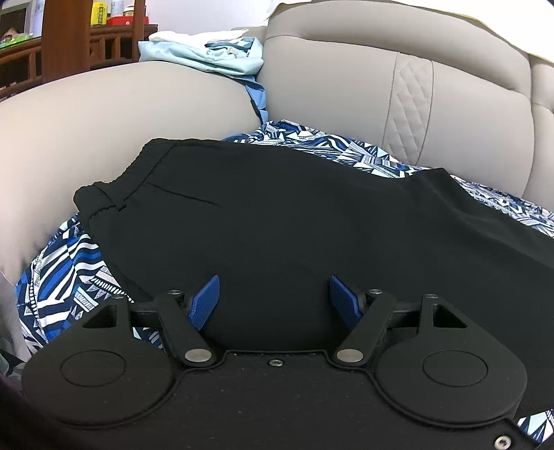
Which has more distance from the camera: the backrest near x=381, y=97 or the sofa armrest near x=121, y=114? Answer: the backrest
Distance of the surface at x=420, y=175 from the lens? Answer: 25.6 centimetres
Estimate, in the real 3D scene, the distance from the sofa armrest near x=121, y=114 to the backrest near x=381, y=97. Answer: 44.6 centimetres
